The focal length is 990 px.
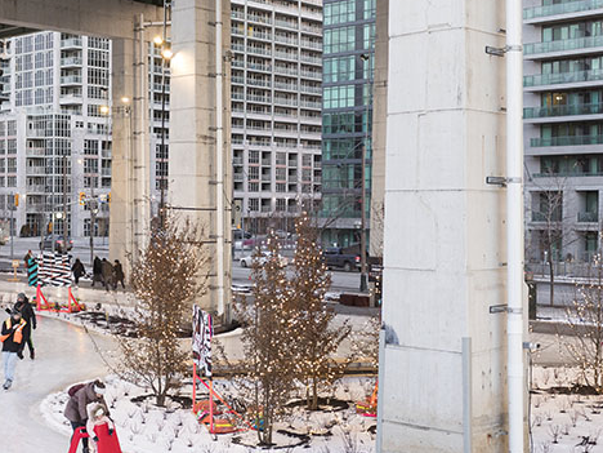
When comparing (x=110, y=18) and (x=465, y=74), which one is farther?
(x=110, y=18)

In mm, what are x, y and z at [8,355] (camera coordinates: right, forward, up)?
(-6220, 21124, -2736)

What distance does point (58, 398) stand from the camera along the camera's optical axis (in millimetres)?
20346

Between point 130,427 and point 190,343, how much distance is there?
10518 mm

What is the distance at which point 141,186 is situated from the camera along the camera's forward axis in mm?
50694

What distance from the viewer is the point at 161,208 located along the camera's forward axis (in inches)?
1283

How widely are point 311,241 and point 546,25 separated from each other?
58708 millimetres

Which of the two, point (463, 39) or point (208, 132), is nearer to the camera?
point (463, 39)

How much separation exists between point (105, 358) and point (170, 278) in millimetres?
5623

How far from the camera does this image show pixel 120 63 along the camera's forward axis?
5170 centimetres

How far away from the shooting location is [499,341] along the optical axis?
1338cm

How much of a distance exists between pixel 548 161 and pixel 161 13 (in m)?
34.5

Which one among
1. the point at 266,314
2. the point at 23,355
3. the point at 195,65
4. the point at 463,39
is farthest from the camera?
the point at 195,65

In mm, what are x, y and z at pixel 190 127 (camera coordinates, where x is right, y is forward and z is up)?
(-3569, 31994, 3176)

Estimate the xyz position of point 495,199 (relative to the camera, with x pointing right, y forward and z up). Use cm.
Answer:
(262, 1341, 37)

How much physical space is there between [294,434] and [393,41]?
7.16m

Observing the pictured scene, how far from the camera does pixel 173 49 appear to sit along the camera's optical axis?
32.3 m

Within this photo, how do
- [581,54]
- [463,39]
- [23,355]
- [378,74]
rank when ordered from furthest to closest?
1. [581,54]
2. [378,74]
3. [23,355]
4. [463,39]

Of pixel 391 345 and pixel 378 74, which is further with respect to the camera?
pixel 378 74

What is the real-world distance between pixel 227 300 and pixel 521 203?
815 inches

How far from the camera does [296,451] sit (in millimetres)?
15973

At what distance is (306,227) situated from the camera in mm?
21603

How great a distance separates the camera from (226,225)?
33.6 metres
